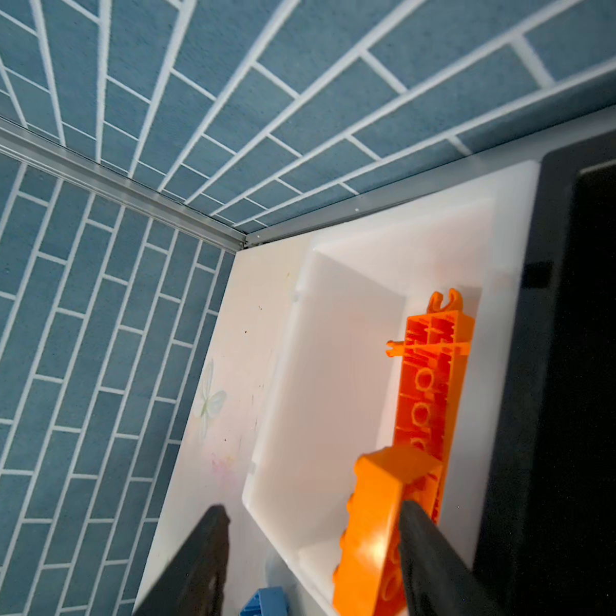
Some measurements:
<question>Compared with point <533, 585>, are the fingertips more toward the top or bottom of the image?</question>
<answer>The fingertips are nearer the top of the image than point <533, 585>.</answer>
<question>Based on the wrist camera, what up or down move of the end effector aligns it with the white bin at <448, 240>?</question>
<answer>Estimate: 5.2 centimetres up.</answer>
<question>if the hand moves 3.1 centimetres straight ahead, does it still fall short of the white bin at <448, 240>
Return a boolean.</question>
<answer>True</answer>
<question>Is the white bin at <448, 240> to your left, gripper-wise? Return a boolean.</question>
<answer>False</answer>
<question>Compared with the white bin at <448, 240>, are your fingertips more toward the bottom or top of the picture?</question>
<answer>The fingertips are nearer the bottom of the picture than the white bin at <448, 240>.</answer>
